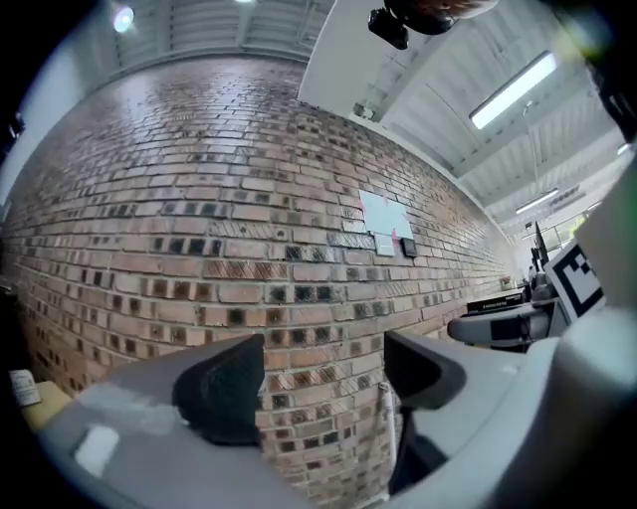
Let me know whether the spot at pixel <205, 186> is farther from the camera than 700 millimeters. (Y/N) N
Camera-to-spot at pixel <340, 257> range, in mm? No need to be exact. about 501 millimeters
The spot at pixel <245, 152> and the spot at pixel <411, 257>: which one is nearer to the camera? the spot at pixel <245, 152>
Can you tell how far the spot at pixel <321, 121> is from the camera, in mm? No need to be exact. about 759 millimeters
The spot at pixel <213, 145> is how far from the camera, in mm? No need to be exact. about 457 millimeters
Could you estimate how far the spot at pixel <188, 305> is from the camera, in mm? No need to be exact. about 304 millimeters
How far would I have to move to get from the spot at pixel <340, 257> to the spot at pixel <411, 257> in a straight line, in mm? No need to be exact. about 369 millimeters
